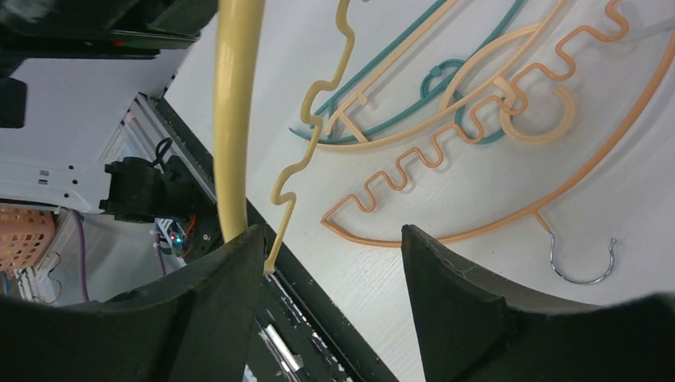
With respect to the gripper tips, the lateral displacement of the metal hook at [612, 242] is 0.245 m right.
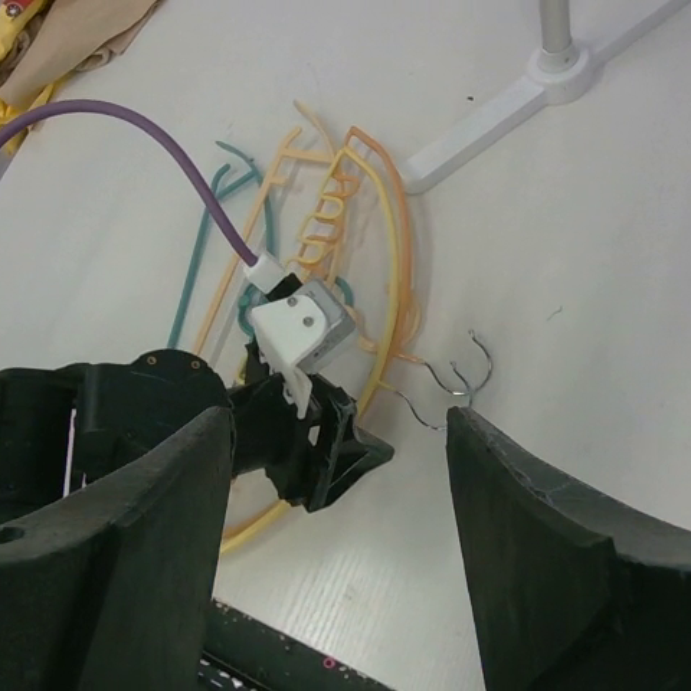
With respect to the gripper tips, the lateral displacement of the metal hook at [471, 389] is 0.104 m right.
